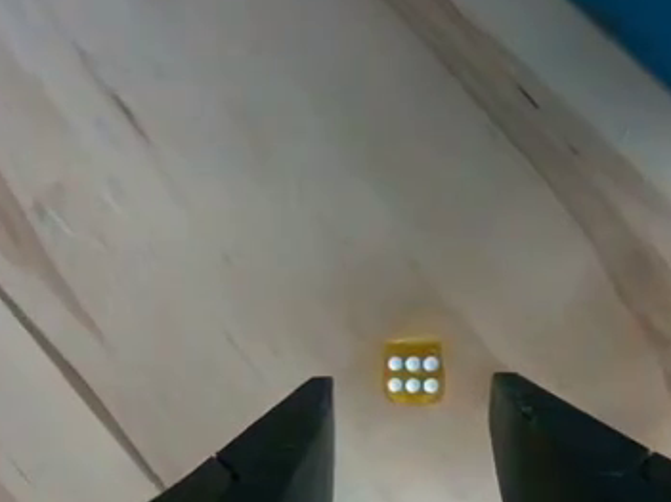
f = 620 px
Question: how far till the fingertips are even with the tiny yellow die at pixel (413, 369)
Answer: 27 millimeters.

